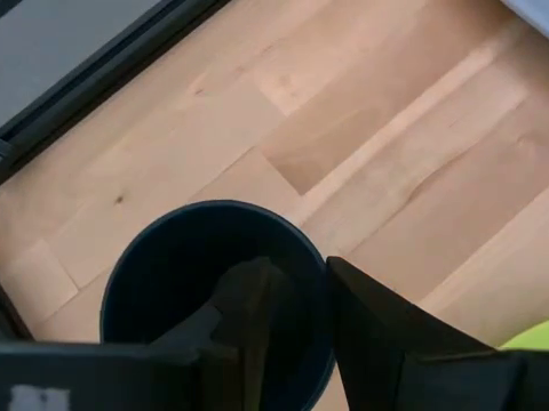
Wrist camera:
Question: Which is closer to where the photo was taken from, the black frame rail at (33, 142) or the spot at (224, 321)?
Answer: spot at (224, 321)

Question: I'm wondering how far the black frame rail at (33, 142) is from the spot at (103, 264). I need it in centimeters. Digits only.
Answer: 9.7

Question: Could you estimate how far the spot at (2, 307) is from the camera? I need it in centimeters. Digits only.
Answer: 22.4

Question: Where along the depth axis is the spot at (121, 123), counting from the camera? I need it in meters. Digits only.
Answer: 0.256

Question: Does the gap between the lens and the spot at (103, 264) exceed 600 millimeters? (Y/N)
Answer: N

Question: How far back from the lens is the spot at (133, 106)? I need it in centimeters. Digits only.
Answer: 25.8

